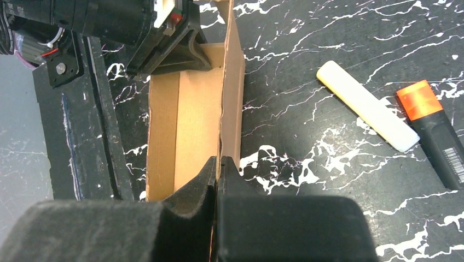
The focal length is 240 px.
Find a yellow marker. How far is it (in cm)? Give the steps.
Position in the image: (379, 117)
Edges: (322, 66), (411, 146)
Apparent span = √((411 − 322)² + (146 − 66)²) = 120 px
Actual span ≈ 11.7 cm
Depth = focal length × actual span / apparent span = 240 × 11.7 / 120 = 23.4 cm
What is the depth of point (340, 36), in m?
0.267
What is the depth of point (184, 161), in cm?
27.2
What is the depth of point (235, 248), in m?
0.029
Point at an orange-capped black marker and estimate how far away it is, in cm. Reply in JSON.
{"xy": [442, 146], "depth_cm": 21.8}
